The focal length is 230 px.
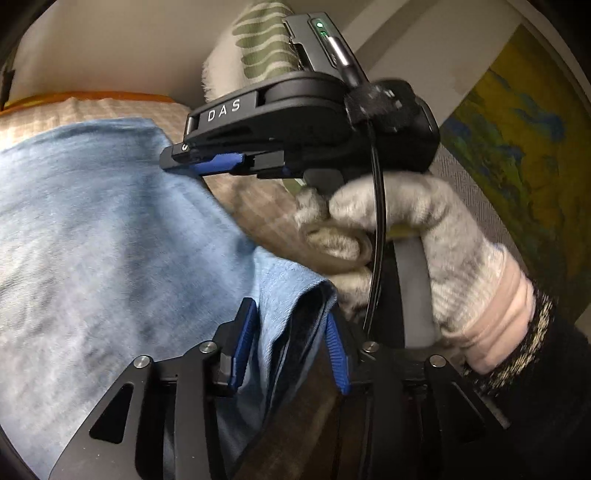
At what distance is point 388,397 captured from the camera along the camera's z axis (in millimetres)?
53

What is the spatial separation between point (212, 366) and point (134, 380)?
30 millimetres

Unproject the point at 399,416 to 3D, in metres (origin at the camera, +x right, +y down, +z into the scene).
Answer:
(0.029, 0.046, 0.045)

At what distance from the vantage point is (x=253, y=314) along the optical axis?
0.336 ft

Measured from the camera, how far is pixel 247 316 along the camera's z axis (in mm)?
97

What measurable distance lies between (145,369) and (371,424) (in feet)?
0.245

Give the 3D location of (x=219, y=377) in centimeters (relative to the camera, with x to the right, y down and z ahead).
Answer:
(-2.5, 4.3, 6.5)

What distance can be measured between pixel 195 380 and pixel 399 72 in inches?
54.47

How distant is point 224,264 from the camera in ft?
0.473

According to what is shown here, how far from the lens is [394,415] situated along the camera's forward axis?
46 mm

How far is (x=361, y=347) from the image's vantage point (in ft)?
0.258

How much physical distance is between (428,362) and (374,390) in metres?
0.027

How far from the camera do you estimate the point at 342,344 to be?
8.2cm

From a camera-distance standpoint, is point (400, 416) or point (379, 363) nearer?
point (400, 416)

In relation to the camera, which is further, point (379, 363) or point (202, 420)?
point (379, 363)

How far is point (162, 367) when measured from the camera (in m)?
0.065
